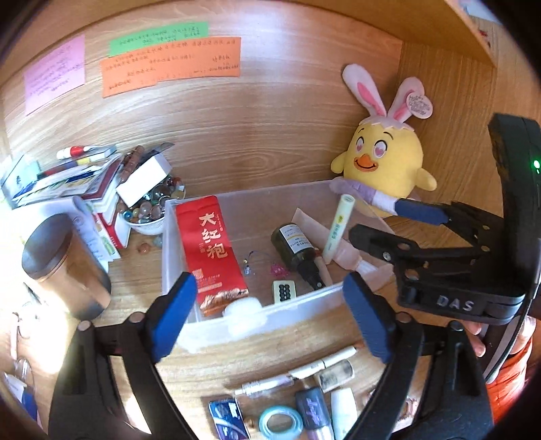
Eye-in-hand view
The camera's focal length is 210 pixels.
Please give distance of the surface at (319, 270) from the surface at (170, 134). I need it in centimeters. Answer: Around 28.7 cm, point to point.
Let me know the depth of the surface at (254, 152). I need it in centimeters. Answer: The surface at (254, 152) sits about 34.3 cm away.
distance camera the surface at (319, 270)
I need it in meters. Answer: Depth: 0.237 m.
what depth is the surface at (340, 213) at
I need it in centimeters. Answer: 20.9 cm or so.
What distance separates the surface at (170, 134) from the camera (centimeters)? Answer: 27.3 cm or so.
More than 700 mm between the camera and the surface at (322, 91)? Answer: nope
